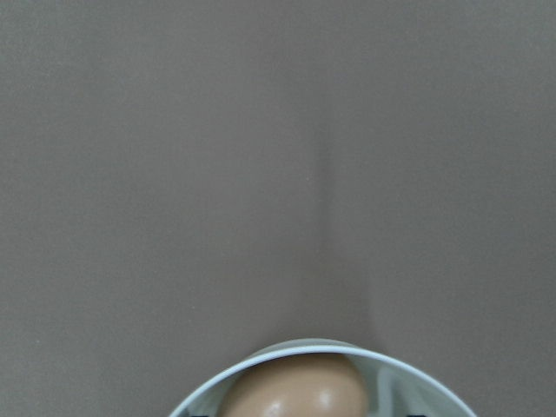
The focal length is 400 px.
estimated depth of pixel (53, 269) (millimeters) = 174
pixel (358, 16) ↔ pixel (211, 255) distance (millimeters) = 119
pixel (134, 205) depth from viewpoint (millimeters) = 173
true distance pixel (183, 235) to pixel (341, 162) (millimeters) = 74
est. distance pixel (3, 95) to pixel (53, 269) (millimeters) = 79
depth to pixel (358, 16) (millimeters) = 171
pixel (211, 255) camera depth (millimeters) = 172
